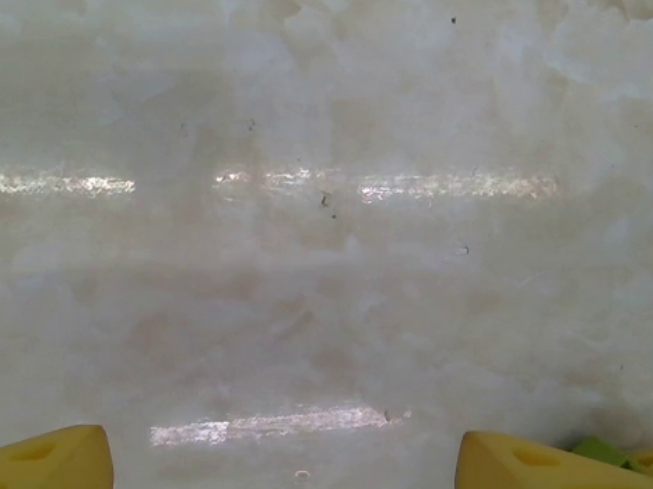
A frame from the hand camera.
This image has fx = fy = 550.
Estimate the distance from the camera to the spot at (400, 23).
19.7 cm
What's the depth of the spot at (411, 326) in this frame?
21.4 cm
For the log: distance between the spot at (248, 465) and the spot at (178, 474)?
2.6 cm
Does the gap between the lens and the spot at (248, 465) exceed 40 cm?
no
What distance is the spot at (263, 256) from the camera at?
19.4 cm
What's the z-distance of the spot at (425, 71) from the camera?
20.2 cm
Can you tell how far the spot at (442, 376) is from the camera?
22.0 cm
